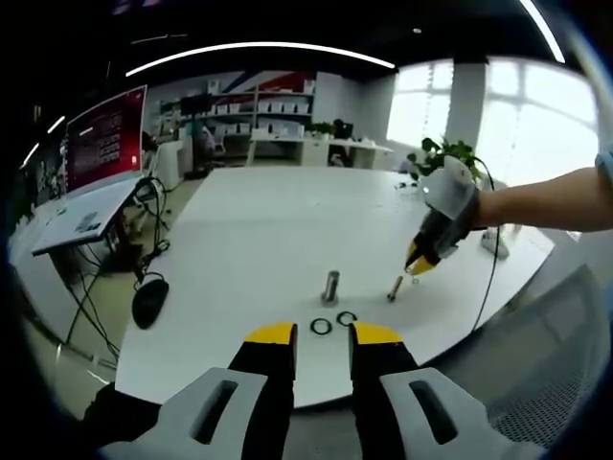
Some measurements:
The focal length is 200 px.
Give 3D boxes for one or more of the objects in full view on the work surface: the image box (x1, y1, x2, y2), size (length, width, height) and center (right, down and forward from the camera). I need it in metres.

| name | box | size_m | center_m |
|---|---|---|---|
| silver metal cylinder | [321, 270, 340, 307] | [0.028, 0.014, 0.066] | [0.042, 0.102, 0.335] |

